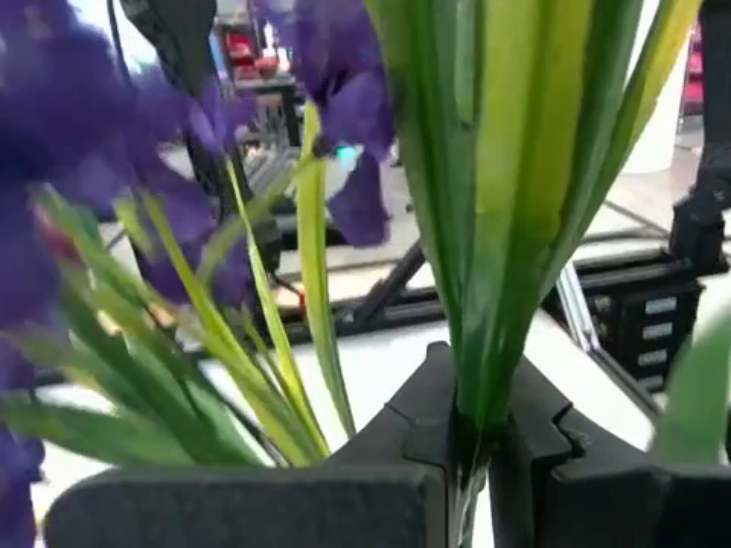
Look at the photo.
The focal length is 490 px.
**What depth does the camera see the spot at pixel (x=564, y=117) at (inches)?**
2.3 inches.

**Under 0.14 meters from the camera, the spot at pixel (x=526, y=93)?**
yes

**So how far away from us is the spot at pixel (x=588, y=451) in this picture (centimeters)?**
Roughly 5.8 centimeters.

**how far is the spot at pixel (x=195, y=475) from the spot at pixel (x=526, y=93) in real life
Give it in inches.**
They're about 2.1 inches apart.

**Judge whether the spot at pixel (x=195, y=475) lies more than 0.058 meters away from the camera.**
no

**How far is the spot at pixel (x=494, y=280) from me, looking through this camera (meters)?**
0.070 meters or so.

